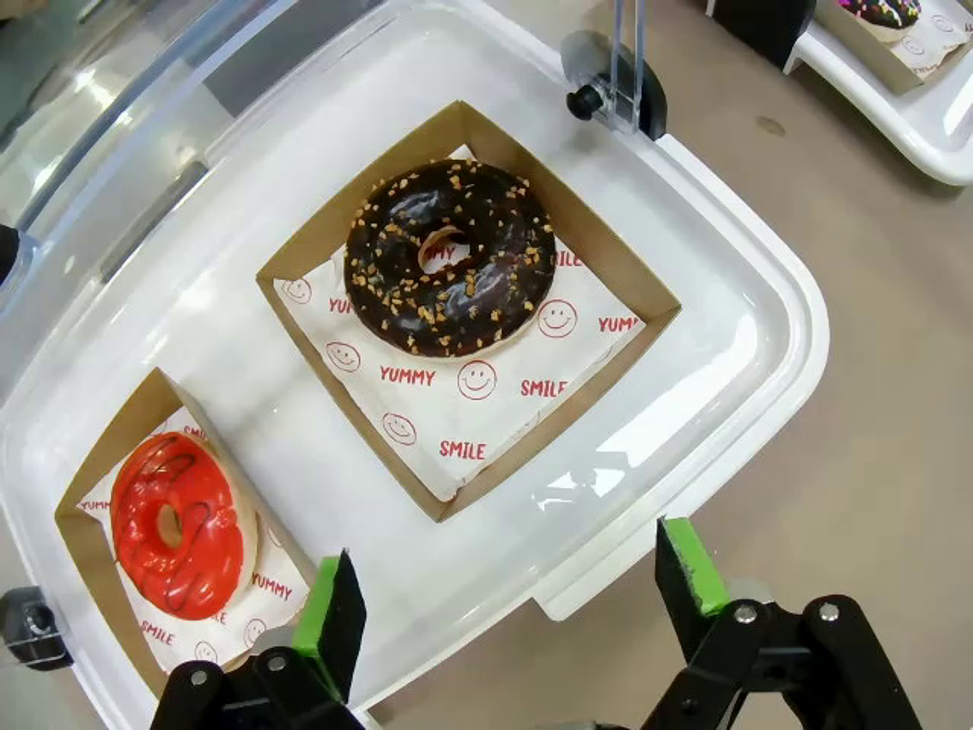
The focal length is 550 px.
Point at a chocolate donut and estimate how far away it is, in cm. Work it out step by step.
Pixel: (450, 312)
Endpoints: (345, 258), (555, 258)
Size in pixels = 555 − 345 = 210 px
True size ≈ 8.8 cm
Depth = focal length × true size / size in pixels = 550 × 8.8 / 210 = 23.0 cm
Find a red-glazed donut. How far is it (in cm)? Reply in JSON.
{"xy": [190, 577], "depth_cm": 21.8}
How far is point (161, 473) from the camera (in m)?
0.23
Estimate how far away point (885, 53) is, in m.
0.21
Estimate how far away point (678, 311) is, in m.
0.20
